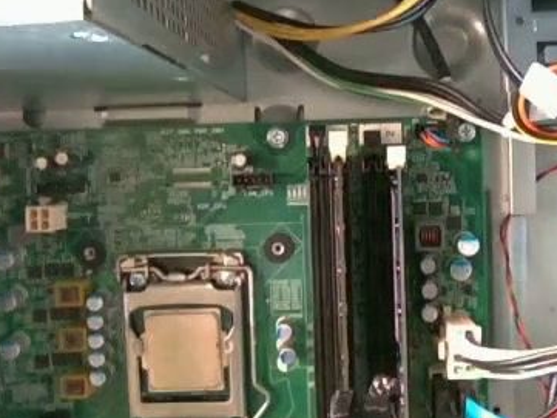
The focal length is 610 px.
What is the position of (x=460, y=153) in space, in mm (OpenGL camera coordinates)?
(71, 22, -232)

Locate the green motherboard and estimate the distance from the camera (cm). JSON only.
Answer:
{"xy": [20, 262], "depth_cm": 25.3}

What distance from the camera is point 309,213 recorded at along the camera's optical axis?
0.24 metres

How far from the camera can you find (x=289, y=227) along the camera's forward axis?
242mm

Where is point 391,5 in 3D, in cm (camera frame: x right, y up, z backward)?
(4.6, 8.2, -24.1)

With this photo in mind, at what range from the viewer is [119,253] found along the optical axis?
25.0 centimetres

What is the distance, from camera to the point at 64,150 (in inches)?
9.82

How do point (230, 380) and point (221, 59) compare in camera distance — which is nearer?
point (221, 59)

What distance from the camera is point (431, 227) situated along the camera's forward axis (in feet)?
0.75

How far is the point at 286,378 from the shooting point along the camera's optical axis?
9.70 inches

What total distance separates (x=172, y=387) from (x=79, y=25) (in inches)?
6.87

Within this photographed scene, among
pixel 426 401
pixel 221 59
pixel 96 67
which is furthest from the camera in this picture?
pixel 426 401

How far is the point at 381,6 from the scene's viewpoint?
24.1 centimetres

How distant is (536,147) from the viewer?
238 millimetres

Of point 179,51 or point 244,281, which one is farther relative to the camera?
point 244,281

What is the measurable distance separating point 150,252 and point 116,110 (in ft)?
0.19

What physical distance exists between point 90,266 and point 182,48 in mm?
126

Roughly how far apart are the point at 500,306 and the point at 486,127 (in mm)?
75

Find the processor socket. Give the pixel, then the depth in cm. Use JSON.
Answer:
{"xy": [184, 344], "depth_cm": 24.4}
